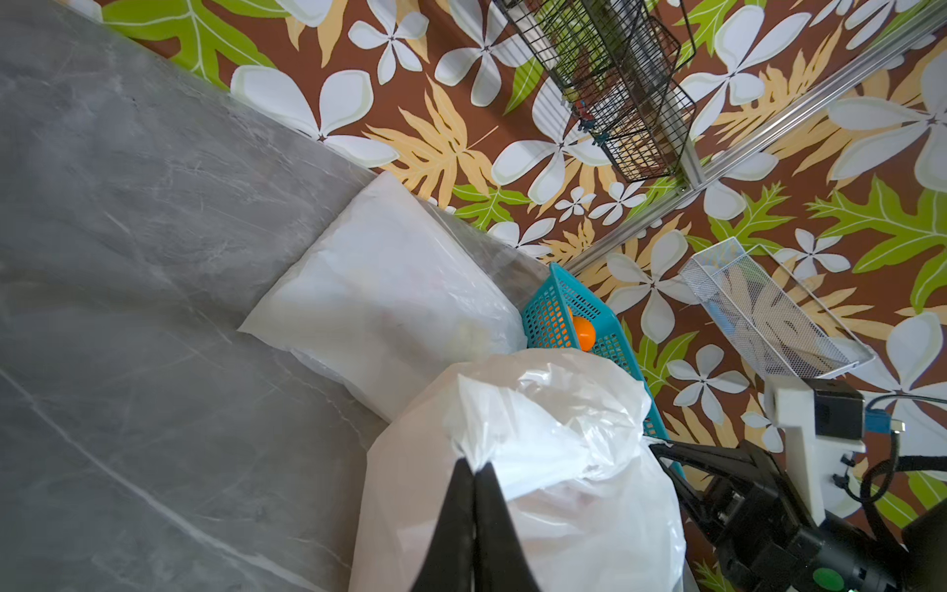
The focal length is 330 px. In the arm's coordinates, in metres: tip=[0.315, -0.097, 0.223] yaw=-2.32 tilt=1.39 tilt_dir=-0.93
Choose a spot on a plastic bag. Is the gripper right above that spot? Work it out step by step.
Plastic bag: at (386, 307)
Spot straight below the gripper: (227, 588)
Offset right in the picture ≈ 0.043 m
Offset up in the picture ≈ 0.240 m
Picture right, in the arm's axes = (cos(yaw), sin(yaw)) = (cos(-2.32), sin(-2.32)) = (-0.681, -0.732)
Picture up, in the arm's axes = (-sin(yaw), cos(yaw)) = (0.732, -0.681)
Move = offset right × picture right + offset up × picture up = 0.043 × (-0.681, -0.732) + 0.240 × (0.732, -0.681) = (0.146, -0.195) m
New position = tip + move = (0.315, -0.097) + (0.146, -0.195) = (0.461, -0.292) m
Length of the move = √(0.146² + (-0.195)²) = 0.244 m
Lined up (within 0.02 m)? 0.244 ≥ 0.02, so no
